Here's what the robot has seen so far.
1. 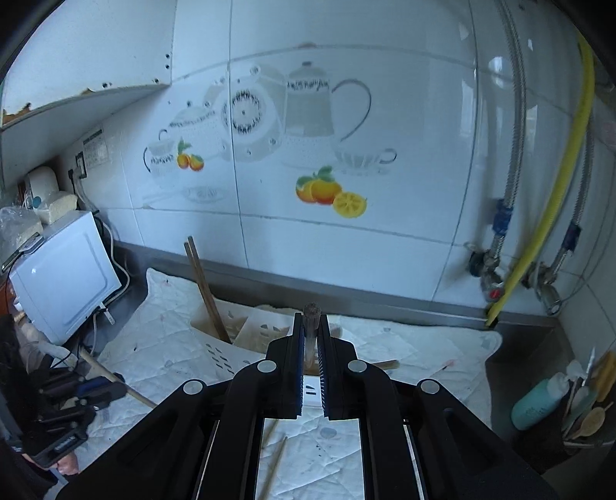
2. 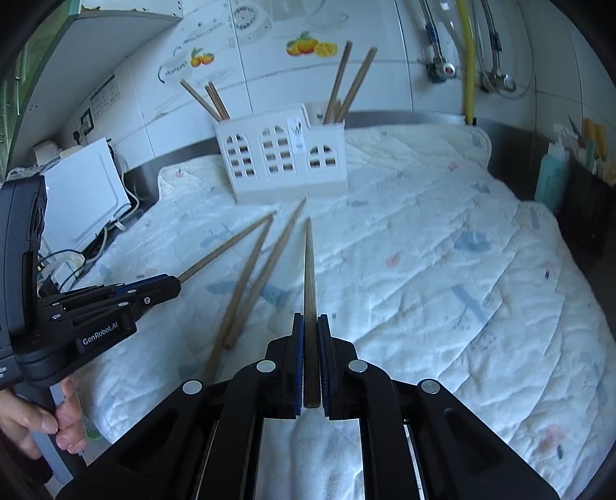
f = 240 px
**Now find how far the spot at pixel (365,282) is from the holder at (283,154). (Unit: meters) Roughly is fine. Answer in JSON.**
{"result_m": 0.22}

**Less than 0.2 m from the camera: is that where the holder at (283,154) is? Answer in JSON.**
{"result": false}

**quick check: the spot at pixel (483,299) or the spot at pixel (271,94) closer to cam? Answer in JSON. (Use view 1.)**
{"result": "spot at pixel (271,94)"}

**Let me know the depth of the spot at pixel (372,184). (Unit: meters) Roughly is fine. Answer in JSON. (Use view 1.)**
{"result_m": 0.29}

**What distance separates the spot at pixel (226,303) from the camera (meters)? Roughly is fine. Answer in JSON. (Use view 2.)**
{"result_m": 0.20}

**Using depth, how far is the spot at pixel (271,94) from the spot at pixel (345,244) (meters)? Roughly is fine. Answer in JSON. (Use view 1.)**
{"result_m": 0.24}

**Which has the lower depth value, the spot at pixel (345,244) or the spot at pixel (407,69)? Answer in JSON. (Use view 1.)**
{"result": "spot at pixel (407,69)"}

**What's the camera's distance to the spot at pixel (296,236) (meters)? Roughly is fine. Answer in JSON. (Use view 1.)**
{"result_m": 0.37}

